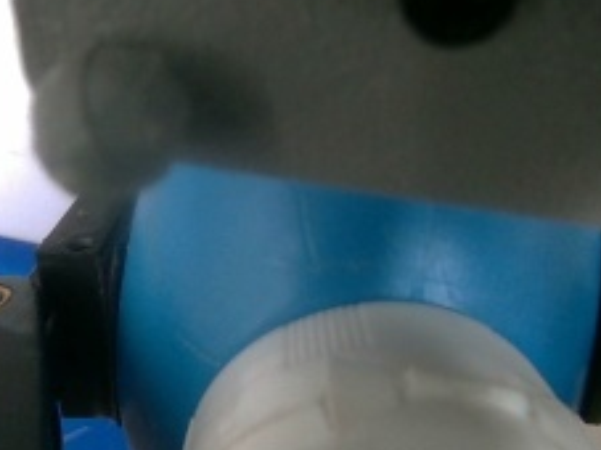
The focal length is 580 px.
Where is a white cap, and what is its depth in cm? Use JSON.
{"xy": [382, 382], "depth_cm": 5.4}
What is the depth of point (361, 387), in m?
0.054
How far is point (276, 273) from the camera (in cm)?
6.5
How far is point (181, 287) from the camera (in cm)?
7.0
